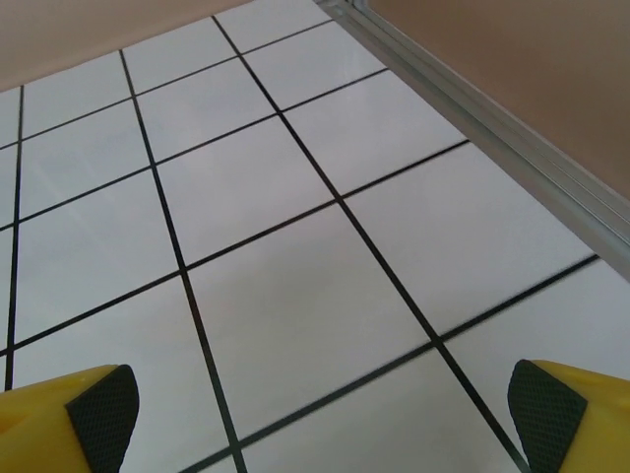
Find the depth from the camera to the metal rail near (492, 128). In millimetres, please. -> About 252 millimetres from the camera.
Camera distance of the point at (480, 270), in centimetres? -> Maybe 19.4 centimetres.
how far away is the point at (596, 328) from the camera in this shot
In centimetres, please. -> 17.0 centimetres.
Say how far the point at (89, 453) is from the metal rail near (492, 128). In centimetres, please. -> Straight line: 26.5 centimetres.
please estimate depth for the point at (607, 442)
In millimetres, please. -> Depth: 63 millimetres.
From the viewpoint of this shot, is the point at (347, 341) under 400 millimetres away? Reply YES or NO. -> YES.
